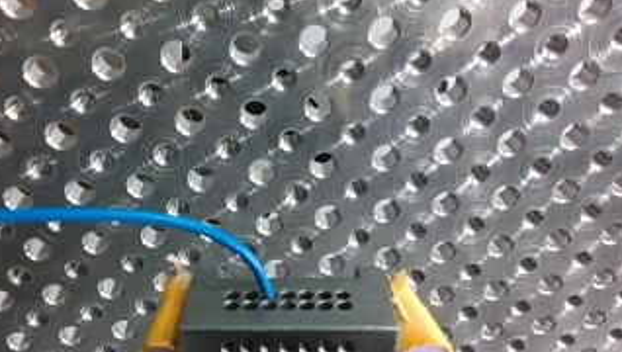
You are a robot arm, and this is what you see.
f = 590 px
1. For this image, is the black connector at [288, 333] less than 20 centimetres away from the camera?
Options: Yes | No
Yes
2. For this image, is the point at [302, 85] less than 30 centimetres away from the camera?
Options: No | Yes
Yes
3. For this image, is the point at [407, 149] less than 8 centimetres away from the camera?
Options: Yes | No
No
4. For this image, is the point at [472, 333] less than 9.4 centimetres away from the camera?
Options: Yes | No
No
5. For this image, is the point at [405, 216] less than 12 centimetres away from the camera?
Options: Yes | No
No
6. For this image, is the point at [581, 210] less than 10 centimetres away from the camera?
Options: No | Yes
No
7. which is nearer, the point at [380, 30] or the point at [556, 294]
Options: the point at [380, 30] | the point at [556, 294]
the point at [380, 30]
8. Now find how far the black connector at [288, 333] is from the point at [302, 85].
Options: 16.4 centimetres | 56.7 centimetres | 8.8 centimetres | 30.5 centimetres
8.8 centimetres
